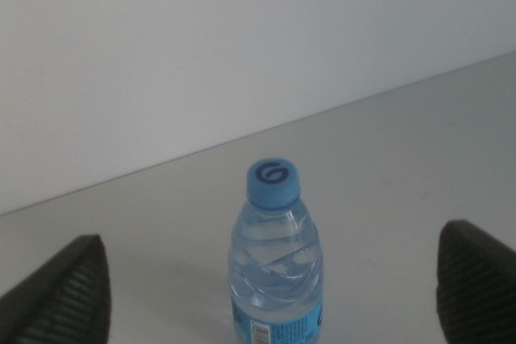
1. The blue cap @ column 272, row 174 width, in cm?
about 3.1 centimeters
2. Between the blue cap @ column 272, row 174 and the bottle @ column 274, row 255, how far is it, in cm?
about 5.0 centimeters
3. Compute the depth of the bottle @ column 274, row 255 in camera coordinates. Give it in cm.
about 32.8 centimeters
